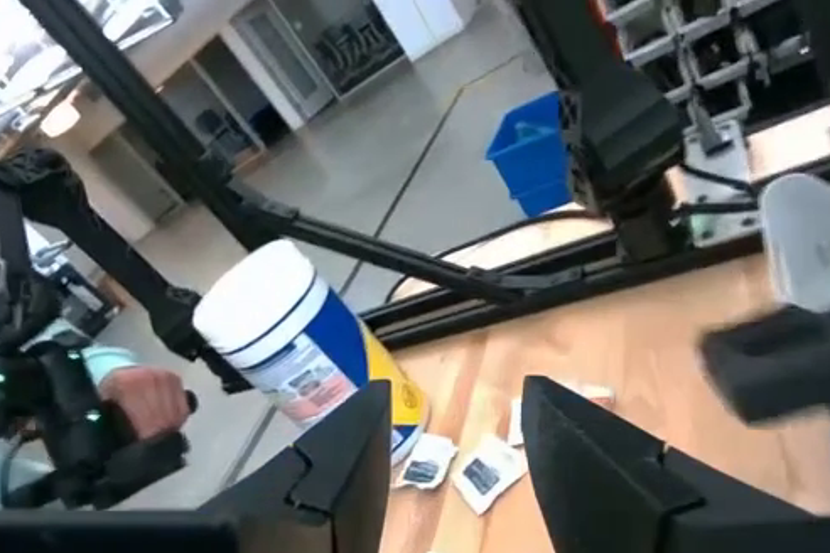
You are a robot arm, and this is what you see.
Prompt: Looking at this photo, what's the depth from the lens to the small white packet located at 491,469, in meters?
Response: 0.426

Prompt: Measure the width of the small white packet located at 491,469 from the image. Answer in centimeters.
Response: 5.2

